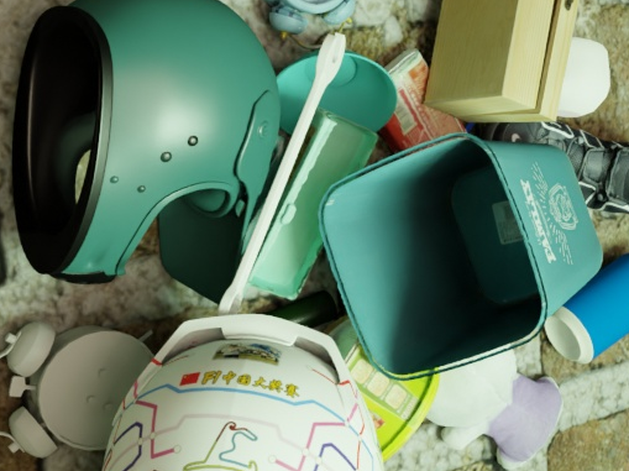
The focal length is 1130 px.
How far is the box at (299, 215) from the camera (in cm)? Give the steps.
Opposite edges: (348, 121), (277, 297)
Actual size ≈ 17.8 cm
Size in pixels = √((348 - 277)² + (297 - 121)²) = 190 px
Distance = focal length × actual size / size in pixels = 1130 × 17.8 / 190 = 105.9 cm
